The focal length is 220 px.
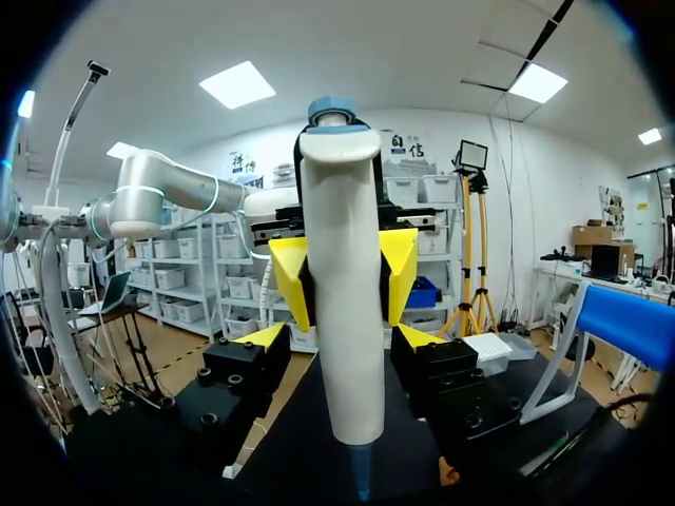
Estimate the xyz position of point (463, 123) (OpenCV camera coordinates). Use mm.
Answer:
(1455, -1460, 2075)

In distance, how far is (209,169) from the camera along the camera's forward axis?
2.641m

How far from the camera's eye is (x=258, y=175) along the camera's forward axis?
2498 mm

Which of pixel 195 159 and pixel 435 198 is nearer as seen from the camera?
pixel 435 198

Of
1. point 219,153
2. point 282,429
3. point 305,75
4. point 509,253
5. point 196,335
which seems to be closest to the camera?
point 282,429

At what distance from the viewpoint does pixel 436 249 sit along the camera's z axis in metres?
1.695

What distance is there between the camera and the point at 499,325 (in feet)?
6.519

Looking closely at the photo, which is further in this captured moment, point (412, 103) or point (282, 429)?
point (412, 103)

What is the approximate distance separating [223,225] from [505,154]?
358.6cm

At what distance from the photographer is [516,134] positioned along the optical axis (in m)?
1.946

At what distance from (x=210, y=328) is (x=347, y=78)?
2994mm

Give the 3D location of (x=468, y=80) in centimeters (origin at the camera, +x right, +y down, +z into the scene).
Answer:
(126.4, -164.5, 147.6)

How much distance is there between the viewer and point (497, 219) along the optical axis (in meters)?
2.047

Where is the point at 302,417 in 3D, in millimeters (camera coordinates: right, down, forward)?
(-78, 342, 340)

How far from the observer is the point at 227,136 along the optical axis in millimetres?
2600

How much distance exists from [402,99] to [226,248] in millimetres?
2457

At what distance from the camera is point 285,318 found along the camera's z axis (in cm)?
206.2

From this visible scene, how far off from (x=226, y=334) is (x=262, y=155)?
2160 mm

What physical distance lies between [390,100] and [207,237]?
275.0 cm

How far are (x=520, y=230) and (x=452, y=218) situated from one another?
1.036 m

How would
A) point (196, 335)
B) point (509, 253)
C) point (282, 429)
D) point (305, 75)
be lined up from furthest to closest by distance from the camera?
point (196, 335) → point (509, 253) → point (305, 75) → point (282, 429)

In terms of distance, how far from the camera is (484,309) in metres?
2.004
